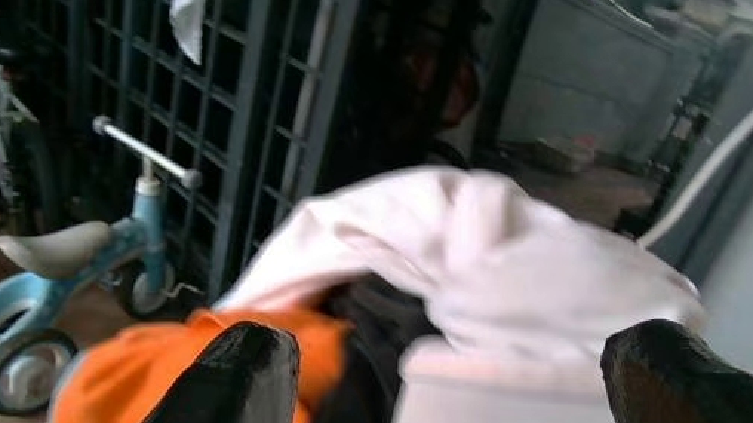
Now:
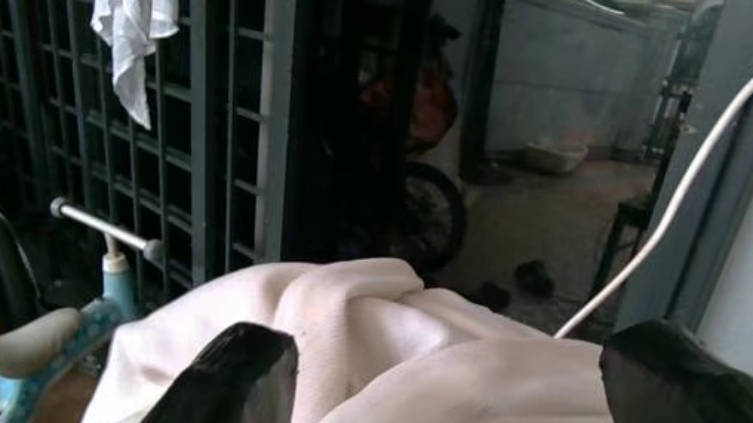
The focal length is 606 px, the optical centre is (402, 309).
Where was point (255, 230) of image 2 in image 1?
[284, 175]
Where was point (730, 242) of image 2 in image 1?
[723, 244]
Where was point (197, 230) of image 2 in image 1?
[232, 168]
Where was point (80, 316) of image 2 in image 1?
[111, 232]
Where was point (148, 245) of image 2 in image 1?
[187, 174]
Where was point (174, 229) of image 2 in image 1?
[207, 163]
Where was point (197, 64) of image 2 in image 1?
[259, 10]
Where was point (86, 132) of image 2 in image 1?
[130, 57]
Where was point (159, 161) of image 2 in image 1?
[203, 96]
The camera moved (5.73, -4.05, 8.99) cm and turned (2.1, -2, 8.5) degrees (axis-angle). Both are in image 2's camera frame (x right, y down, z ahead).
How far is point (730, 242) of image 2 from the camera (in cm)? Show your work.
In image 1: (723, 244)
Lens distortion: small
With the camera's turn undone = (723, 244) rotated by (-2.1, 2, -8.5) degrees = (737, 216)
Parallax in y = 216 - 242 = -26 px
Pixels from centre = 216 - 309 = -93 px
Depth = (focal length * move down - pixels from centre * move ahead) / parallax = (606 * (-4.05) - (-93) * 8.99) / (-26) = (-2454.3 - (-836.07)) / (-26) = -1618.23 / (-26) = 62.2 cm
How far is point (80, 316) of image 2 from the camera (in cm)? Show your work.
In image 1: (111, 232)
Lens distortion: small
With the camera's turn undone = (111, 232) rotated by (-2.1, 2, -8.5) degrees = (131, 297)
Parallax in x = 131 - 80 = 51 px
Pixels from centre = 131 - 402 = -271 px
Depth = (focal length * move right - pixels from centre * move ahead) / parallax = (606 * 5.73 - (-271) * 8.99) / 51 = (3472.38 - (-2436.29)) / 51 = 5908.67 / 51 = 115.9 cm
